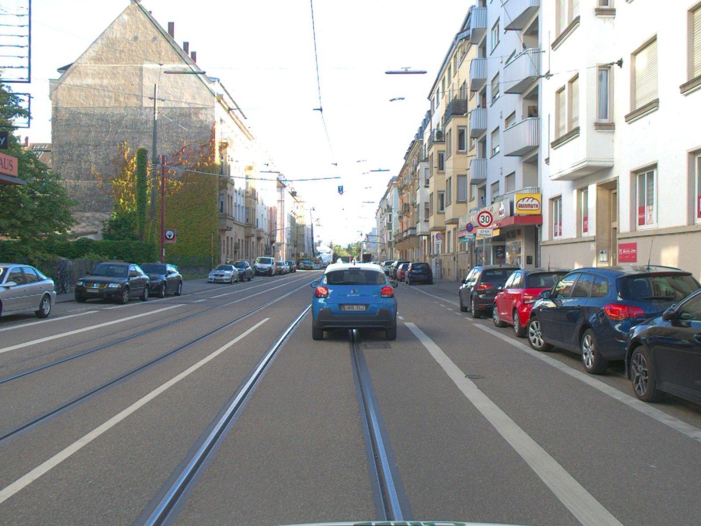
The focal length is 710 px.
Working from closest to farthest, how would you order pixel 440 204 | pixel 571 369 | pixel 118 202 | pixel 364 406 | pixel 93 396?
pixel 364 406, pixel 93 396, pixel 571 369, pixel 440 204, pixel 118 202

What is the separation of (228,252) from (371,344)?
59.4m

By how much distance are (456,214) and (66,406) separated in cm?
4118

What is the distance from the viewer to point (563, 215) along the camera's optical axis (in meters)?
25.7

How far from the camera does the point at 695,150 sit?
15.9 metres

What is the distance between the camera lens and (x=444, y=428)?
6629mm

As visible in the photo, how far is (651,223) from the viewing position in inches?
732

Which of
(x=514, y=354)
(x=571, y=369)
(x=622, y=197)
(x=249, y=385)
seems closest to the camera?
(x=249, y=385)

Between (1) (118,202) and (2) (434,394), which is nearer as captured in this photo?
(2) (434,394)

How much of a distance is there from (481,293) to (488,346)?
6.98 m

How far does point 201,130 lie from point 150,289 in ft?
124

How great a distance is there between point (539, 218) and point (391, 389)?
21.2m

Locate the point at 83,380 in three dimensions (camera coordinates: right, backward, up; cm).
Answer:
(-343, -919, -143)

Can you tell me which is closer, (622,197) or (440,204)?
(622,197)

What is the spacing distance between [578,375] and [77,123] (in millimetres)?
62843

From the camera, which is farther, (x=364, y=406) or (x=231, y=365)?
(x=231, y=365)

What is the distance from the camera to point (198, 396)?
26.6 ft

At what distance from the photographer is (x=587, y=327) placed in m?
10.6

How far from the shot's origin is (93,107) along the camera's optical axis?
6463cm

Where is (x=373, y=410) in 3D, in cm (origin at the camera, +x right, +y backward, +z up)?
(24, -750, -149)

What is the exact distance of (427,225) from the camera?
69.0 metres

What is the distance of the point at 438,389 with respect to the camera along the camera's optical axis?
863cm

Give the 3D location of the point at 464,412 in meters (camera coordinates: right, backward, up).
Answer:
(1.19, -7.35, -1.48)
